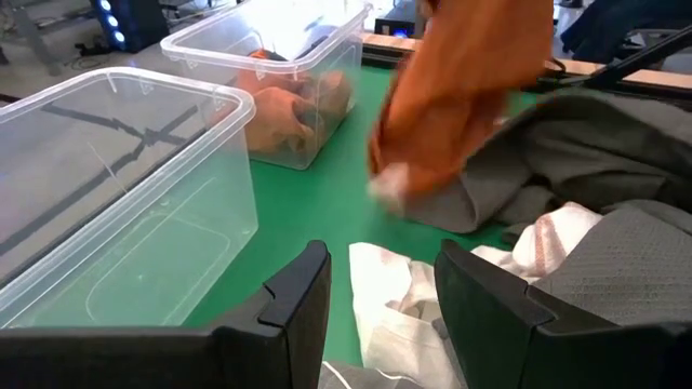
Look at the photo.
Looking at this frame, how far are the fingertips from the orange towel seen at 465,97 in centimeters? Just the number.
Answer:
26.1
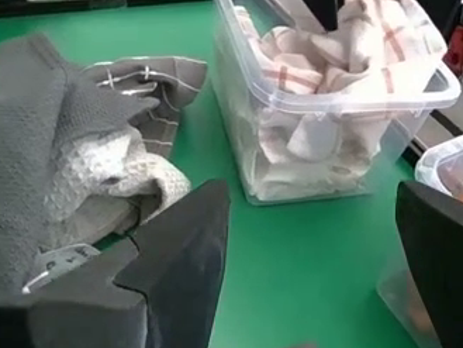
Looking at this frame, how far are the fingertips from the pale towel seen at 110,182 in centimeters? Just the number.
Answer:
22.9
